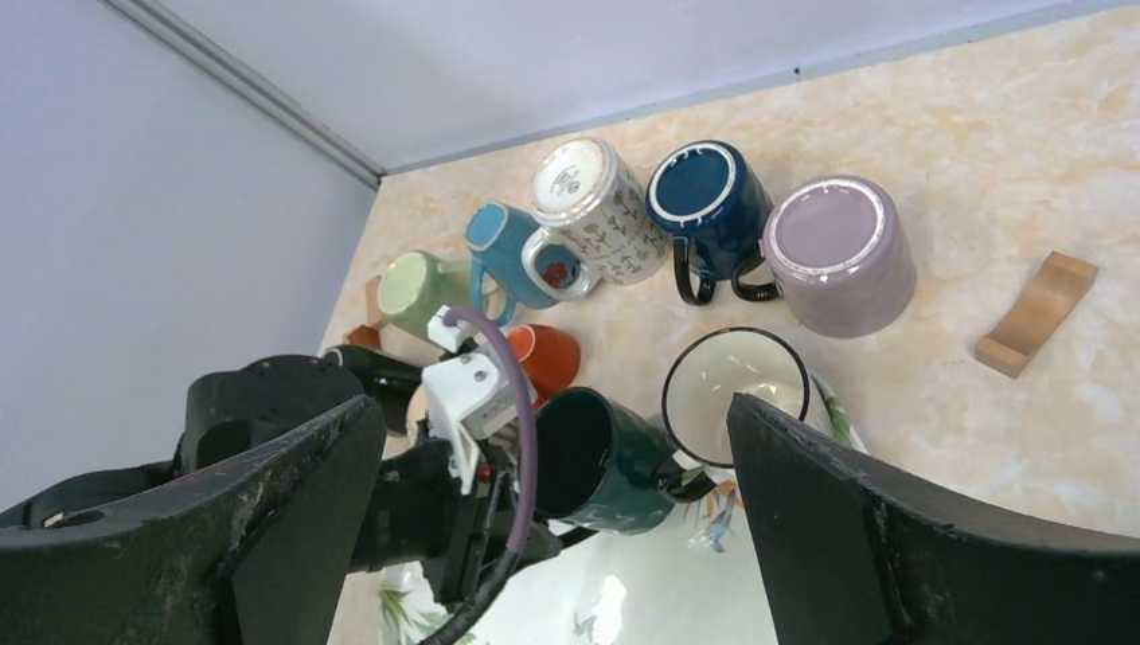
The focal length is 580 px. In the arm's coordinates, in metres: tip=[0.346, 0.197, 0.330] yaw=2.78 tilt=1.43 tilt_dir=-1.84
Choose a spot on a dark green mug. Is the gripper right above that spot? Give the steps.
Dark green mug: pixel (606, 503)
Spot straight below the gripper: (817, 565)
Error right in the picture ~ -0.097 m
Error up in the picture ~ 0.032 m
Picture right, in the arm's axes = (cos(yaw), sin(yaw)) = (cos(2.78), sin(2.78)) = (-0.935, 0.354)
Picture up, in the arm's axes = (-sin(yaw), cos(yaw)) = (-0.354, -0.935)
Move = error right * picture right + error up * picture up = -0.097 * (-0.935, 0.354) + 0.032 * (-0.354, -0.935) = (0.079, -0.064) m
Target = tip + move = (0.346, 0.197) + (0.079, -0.064) = (0.425, 0.133) m
Length of the move = sqrt(0.079**2 + (-0.064)**2) = 0.102 m
Lined up (within 0.02 m)? 0.102 >= 0.02, so no
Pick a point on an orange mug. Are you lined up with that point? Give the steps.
Orange mug: pixel (547, 352)
Spot straight below the gripper: (817, 565)
Error right in the picture ~ -0.185 m
Error up in the picture ~ 0.189 m
Picture right, in the arm's axes = (cos(yaw), sin(yaw)) = (cos(2.78), sin(2.78)) = (-0.935, 0.354)
Picture up, in the arm's axes = (-sin(yaw), cos(yaw)) = (-0.354, -0.935)
Move = error right * picture right + error up * picture up = -0.185 * (-0.935, 0.354) + 0.189 * (-0.354, -0.935) = (0.106, -0.242) m
Target = tip + move = (0.346, 0.197) + (0.106, -0.242) = (0.452, -0.045) m
Length of the move = sqrt(0.106**2 + (-0.242)**2) = 0.264 m
Lined up (within 0.02 m)? 0.264 >= 0.02, so no
